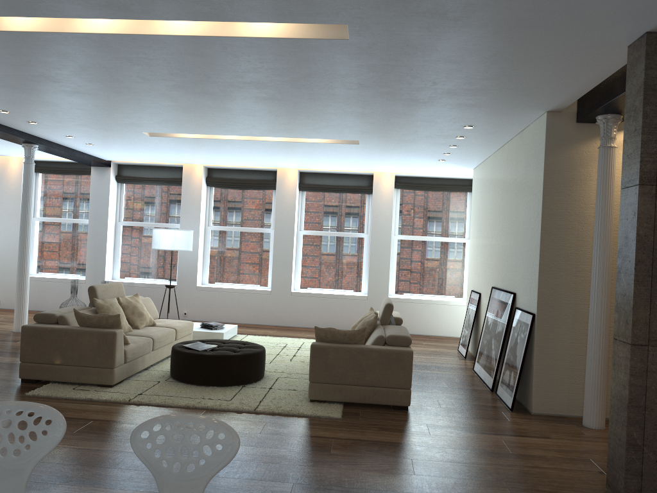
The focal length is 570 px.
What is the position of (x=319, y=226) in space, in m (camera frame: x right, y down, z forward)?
(-0.18, -0.38, 11.18)

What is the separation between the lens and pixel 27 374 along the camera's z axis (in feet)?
18.9

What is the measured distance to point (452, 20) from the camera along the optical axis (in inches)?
140

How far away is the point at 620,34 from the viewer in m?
3.66

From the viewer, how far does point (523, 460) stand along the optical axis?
4.31 metres

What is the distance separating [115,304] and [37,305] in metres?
5.46

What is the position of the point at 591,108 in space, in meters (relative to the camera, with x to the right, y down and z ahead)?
(2.42, -1.27, 5.24)

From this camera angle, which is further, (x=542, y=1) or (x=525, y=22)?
(x=525, y=22)

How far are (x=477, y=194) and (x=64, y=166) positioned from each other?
26.6 feet

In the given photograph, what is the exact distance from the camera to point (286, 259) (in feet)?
35.6

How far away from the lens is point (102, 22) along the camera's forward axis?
162 inches

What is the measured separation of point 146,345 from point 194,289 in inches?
178

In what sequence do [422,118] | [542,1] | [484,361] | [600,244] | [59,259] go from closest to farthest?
[542,1]
[600,244]
[422,118]
[484,361]
[59,259]

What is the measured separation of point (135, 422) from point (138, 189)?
7.53m

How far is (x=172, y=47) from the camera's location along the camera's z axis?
435cm

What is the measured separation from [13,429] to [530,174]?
5.36 meters

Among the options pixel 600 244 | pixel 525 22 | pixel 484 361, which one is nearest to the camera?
pixel 525 22

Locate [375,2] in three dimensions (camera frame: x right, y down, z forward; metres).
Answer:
(0.28, -1.45, 3.38)

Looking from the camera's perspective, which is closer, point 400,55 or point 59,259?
point 400,55

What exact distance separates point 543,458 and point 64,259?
10.1m

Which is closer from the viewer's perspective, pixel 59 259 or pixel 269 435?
pixel 269 435

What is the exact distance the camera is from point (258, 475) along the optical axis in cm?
377

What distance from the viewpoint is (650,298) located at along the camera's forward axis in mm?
3574
